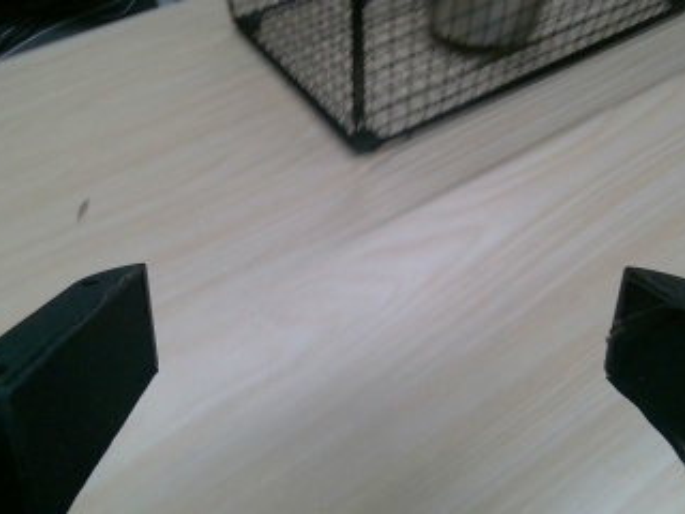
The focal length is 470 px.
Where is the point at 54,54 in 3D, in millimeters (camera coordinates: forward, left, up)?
(392, 246, 173)

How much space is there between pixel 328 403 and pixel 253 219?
0.117m

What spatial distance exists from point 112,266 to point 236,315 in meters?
0.079

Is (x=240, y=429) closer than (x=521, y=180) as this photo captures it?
Yes

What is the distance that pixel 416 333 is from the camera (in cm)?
22.0

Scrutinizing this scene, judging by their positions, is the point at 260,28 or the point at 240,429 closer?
the point at 240,429

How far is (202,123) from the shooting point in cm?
32.4

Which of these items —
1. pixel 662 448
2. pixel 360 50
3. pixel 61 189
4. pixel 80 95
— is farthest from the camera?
pixel 80 95

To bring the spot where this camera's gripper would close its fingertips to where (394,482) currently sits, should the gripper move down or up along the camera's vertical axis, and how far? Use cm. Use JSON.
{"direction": "down", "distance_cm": 8.2}

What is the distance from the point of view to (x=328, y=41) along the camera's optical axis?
1.207ft

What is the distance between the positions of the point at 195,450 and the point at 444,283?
13.8 centimetres

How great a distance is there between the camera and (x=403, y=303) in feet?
0.756

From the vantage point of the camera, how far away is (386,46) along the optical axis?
0.360 meters

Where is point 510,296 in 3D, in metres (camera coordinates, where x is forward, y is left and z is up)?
(0.228, -0.082, -0.019)

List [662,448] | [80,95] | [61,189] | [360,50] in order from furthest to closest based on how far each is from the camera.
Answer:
[80,95] > [61,189] > [360,50] > [662,448]

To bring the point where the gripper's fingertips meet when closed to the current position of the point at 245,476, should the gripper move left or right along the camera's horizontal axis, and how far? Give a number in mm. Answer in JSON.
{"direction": "left", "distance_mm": 48}

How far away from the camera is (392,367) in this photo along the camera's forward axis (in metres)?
0.211

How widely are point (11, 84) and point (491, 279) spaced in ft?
1.304

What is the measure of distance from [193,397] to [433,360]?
0.110 m

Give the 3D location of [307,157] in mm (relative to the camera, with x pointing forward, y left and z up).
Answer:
(297, 23, 64)

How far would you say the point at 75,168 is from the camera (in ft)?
1.003

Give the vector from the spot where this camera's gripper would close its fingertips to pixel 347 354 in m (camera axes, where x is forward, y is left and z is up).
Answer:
(0.102, 0.006, -0.038)

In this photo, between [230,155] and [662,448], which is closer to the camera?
[662,448]

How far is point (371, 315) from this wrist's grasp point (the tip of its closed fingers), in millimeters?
116

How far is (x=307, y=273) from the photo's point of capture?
0.245 m

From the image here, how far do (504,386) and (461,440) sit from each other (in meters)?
0.031

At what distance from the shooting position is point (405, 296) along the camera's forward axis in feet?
0.763
